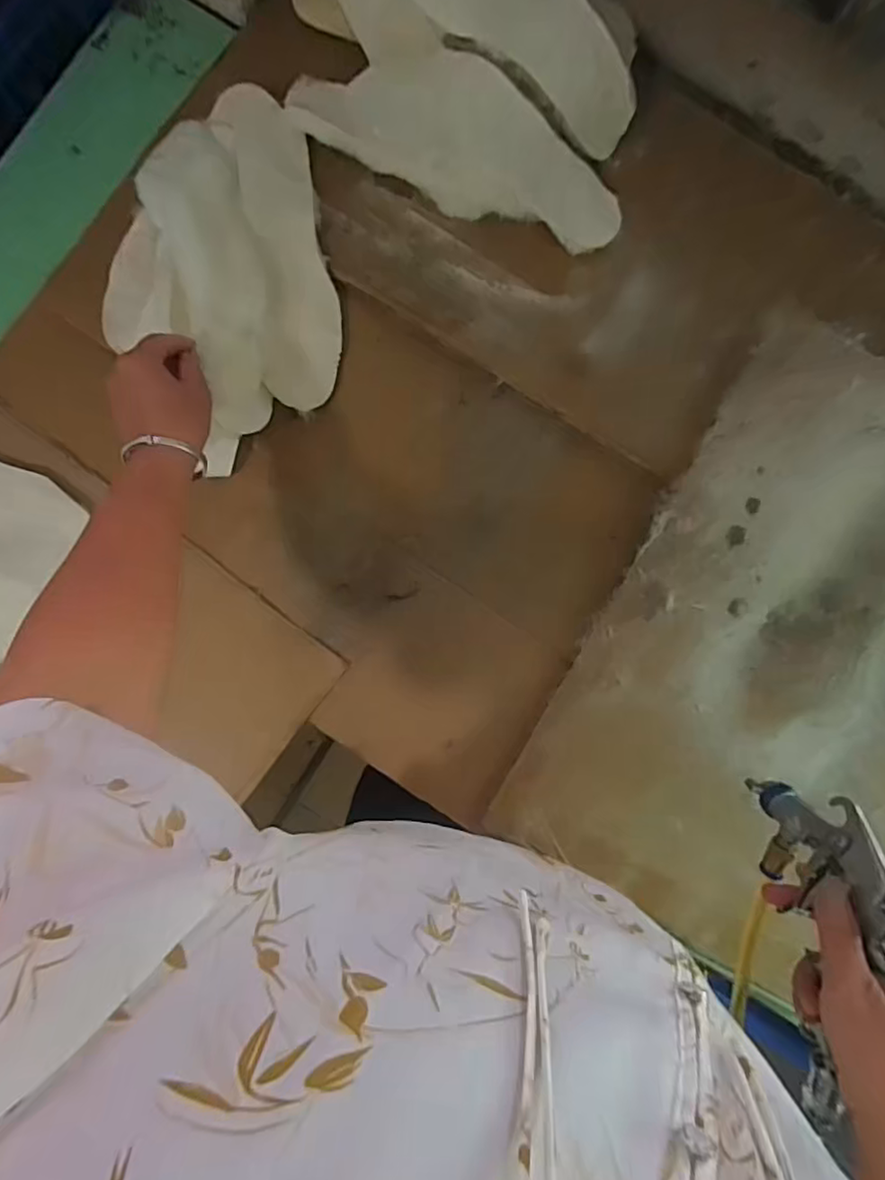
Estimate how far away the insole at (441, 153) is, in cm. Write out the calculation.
Edges: (304, 77), (602, 248)
Real span ~ 32.5 cm
Span in the image = sqrt((602 - 304)**2 + (248 - 77)**2) = 344 px
Focal length ~ 580 px
Distance = focal length * real span / span in the image = 580 * 32.5 / 344 = 54.8 cm
